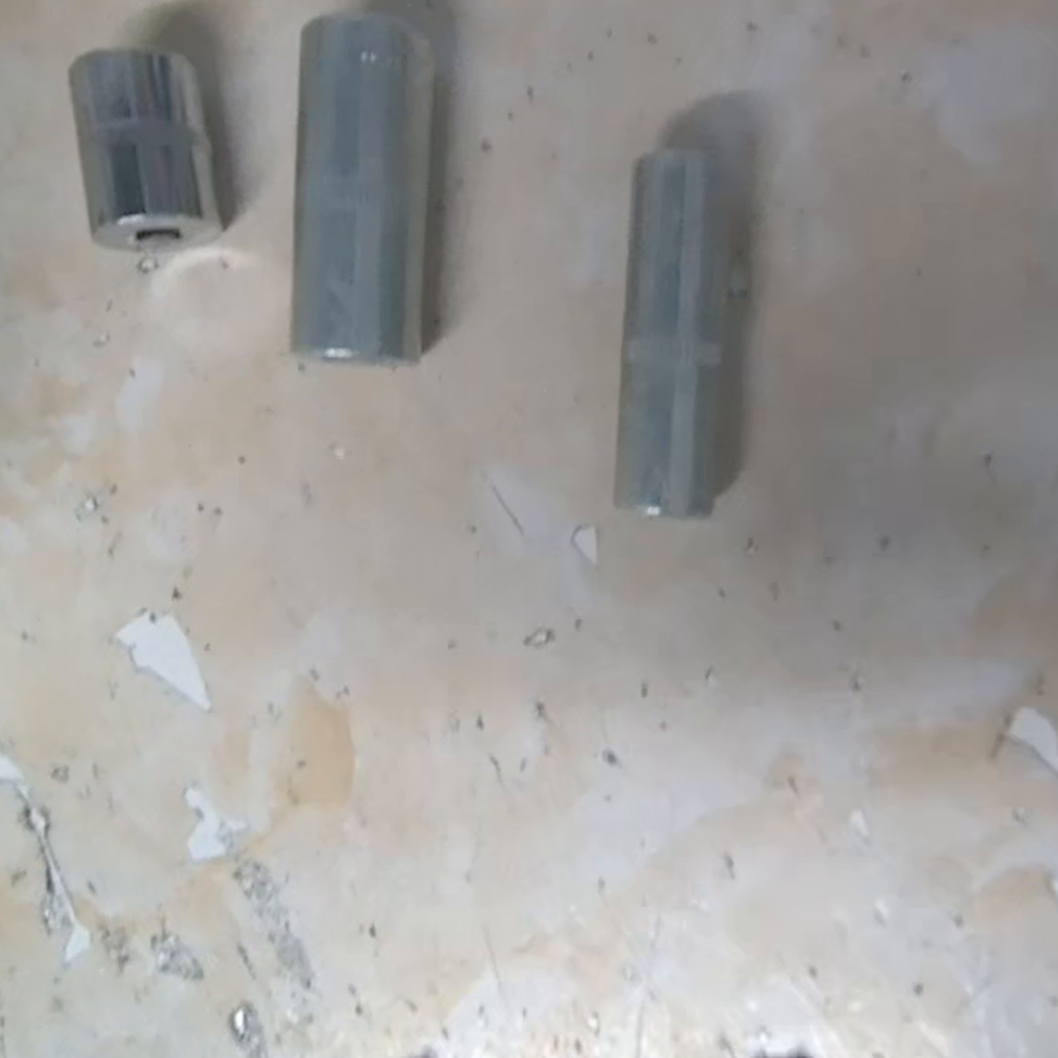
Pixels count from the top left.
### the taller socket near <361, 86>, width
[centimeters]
~2.0 centimeters.

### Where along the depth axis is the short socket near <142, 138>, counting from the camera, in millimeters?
~161 millimeters.

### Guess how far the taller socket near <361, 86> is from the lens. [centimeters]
~15.1 centimeters.

